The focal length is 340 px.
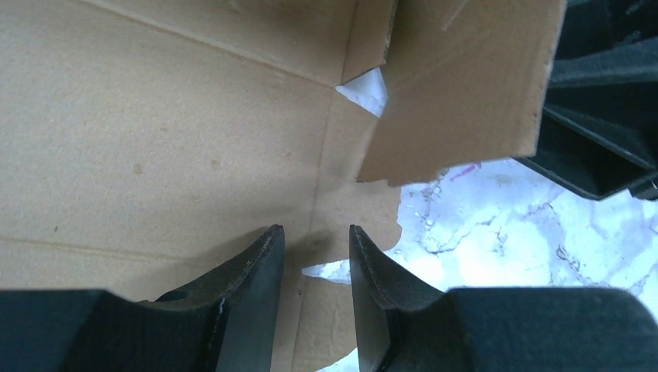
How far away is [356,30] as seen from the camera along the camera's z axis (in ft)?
0.53

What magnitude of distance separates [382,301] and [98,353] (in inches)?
1.94

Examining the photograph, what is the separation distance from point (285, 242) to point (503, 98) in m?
0.09

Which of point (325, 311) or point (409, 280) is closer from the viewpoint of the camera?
point (409, 280)

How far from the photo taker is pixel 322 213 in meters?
0.16

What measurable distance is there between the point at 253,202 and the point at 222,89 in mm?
50

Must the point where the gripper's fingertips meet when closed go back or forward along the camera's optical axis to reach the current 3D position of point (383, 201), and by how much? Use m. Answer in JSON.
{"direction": "forward", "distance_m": 0.025}

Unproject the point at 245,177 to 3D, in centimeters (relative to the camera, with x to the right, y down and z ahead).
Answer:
(-3.8, -0.5, 14.6)

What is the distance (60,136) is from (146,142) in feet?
0.09

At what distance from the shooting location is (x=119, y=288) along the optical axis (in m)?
0.13

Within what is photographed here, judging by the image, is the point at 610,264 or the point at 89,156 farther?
the point at 610,264

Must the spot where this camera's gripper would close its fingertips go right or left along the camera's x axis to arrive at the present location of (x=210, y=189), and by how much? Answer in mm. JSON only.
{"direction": "left", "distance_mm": 44}

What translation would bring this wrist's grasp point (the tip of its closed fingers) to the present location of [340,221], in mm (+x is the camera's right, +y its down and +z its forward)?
(11, -4, 15)

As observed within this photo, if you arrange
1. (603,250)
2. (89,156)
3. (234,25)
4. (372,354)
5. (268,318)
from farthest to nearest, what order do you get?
1. (603,250)
2. (234,25)
3. (89,156)
4. (268,318)
5. (372,354)

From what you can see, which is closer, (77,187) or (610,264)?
(77,187)

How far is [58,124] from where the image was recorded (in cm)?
11.9

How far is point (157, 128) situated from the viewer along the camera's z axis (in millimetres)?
132

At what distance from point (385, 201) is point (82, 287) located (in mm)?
134

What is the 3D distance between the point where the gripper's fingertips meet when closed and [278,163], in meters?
0.04

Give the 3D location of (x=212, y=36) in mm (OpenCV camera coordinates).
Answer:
(-50, -64, 140)

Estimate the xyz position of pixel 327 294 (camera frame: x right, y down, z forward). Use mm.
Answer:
(-2, 50, 161)

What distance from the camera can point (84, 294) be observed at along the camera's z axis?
0.03m

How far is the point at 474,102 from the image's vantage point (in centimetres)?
10.1

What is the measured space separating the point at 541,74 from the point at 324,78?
0.10 m

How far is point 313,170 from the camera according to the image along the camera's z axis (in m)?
0.16

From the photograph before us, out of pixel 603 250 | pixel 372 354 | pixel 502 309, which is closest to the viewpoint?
pixel 502 309

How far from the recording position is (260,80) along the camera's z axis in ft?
0.49
